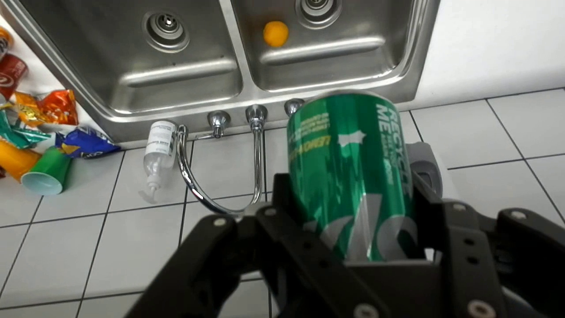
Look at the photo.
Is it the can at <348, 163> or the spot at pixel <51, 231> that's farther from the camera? The spot at pixel <51, 231>.
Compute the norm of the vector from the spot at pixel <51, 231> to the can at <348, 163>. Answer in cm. Around 91.9 cm.
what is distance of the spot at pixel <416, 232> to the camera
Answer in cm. Around 13.6 cm.
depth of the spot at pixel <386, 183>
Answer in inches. Around 5.1 in.
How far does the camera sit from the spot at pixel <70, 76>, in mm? Around 720 mm.
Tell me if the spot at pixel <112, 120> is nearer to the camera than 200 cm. Yes.
